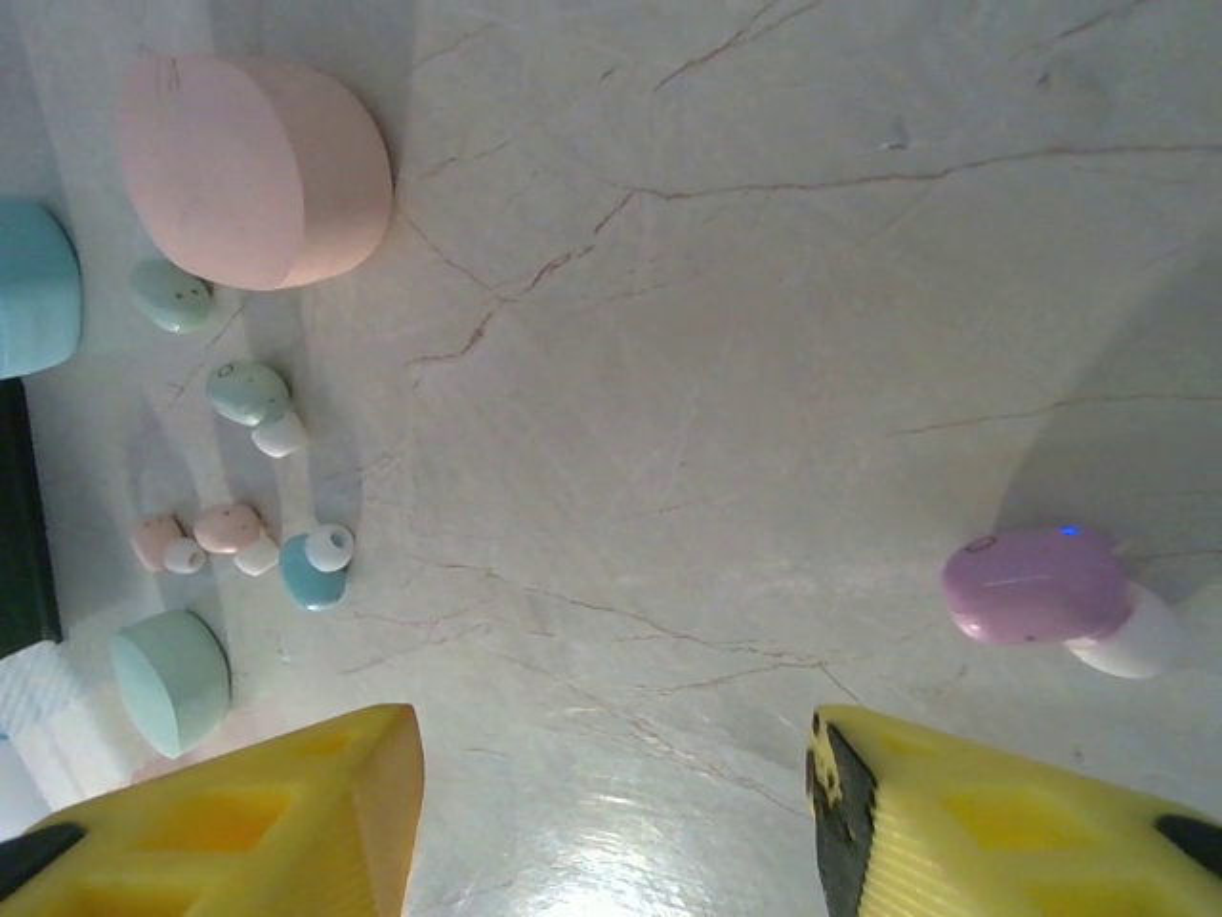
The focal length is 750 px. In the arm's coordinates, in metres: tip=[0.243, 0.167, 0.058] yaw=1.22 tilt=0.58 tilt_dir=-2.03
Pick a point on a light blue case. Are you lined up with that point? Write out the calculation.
Light blue case: at (29, 287)
Going straight down, the gripper lands at: (768, 567)
Error right in the image ≈ -0.224 m
Error up in the image ≈ 0.033 m
Image right, in the arm's axes = (cos(yaw), sin(yaw)) = (cos(1.22), sin(1.22)) = (0.344, 0.939)
Image up, in the arm's axes = (-sin(yaw), cos(yaw)) = (-0.939, 0.344)
Move = error right × image right + error up × image up = -0.224 × (0.344, 0.939) + 0.033 × (-0.939, 0.344) = (-0.108, -0.199) m
Goal = tip + move = (0.243, 0.167) + (-0.108, -0.199) = (0.135, -0.032) m
Length of the move = √((-0.108)² + (-0.199)²) = 0.226 m
Lined up (within 0.02 m)? 0.226 ≥ 0.02, so no
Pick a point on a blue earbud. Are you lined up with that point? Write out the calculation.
Blue earbud: at (314, 570)
Going straight down, the gripper lands at: (768, 567)
Error right in the image ≈ -0.120 m
Error up in the image ≈ -0.034 m
Image right, in the arm's axes = (cos(yaw), sin(yaw)) = (cos(1.22), sin(1.22)) = (0.344, 0.939)
Image up, in the arm's axes = (-sin(yaw), cos(yaw)) = (-0.939, 0.344)
Move = error right × image right + error up × image up = -0.120 × (0.344, 0.939) + (-0.034) × (-0.939, 0.344) = (-0.009, -0.124) m
Goal = tip + move = (0.243, 0.167) + (-0.009, -0.124) = (0.234, 0.043) m
Length of the move = √((-0.009)² + (-0.124)²) = 0.124 m
Lined up (within 0.02 m)? 0.124 ≥ 0.02, so no
